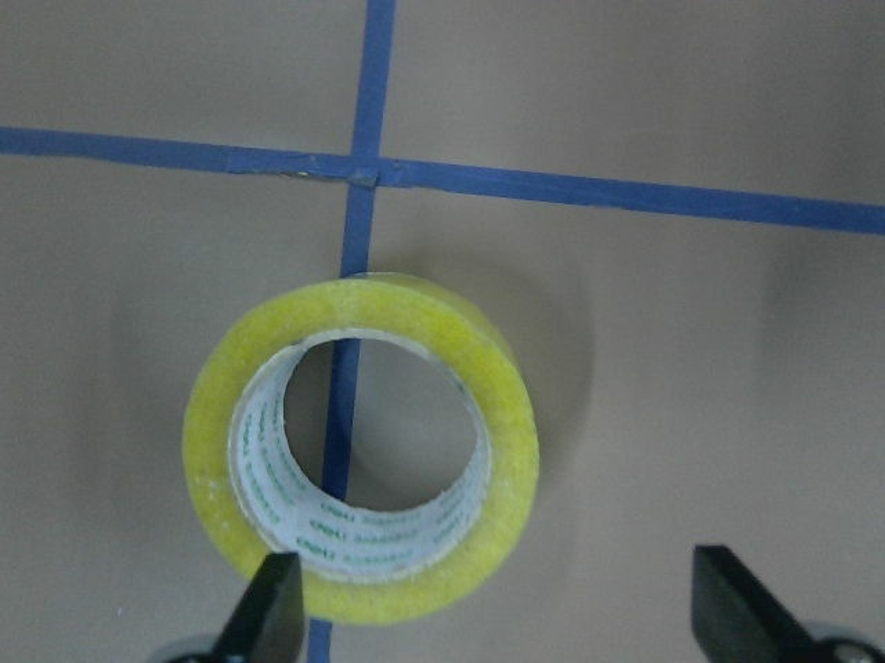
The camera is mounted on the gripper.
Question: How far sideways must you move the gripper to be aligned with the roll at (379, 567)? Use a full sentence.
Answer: The lateral shift required before the jaws line up with the roll at (379, 567) is 34 mm to the left.

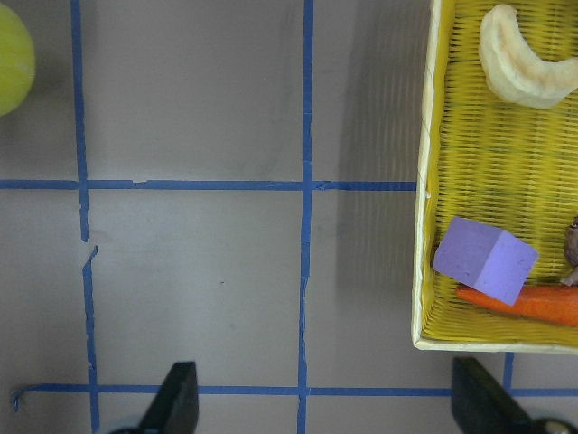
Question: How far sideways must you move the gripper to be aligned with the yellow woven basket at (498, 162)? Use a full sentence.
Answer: The lateral shift required before the jaws line up with the yellow woven basket at (498, 162) is 205 mm to the right.

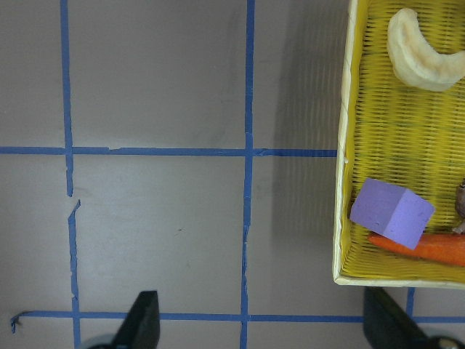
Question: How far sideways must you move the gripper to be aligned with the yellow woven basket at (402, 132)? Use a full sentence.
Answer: The lateral shift required before the jaws line up with the yellow woven basket at (402, 132) is 208 mm to the right.

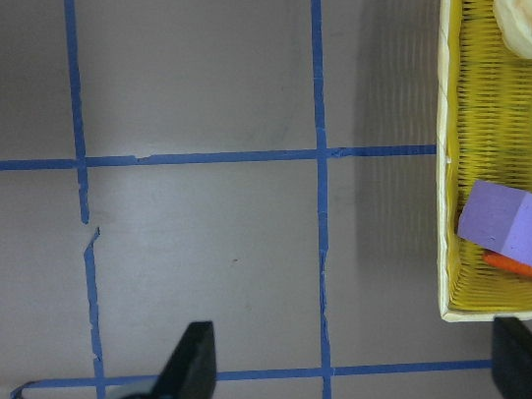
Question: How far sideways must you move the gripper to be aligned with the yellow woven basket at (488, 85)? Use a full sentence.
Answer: The lateral shift required before the jaws line up with the yellow woven basket at (488, 85) is 158 mm to the right.

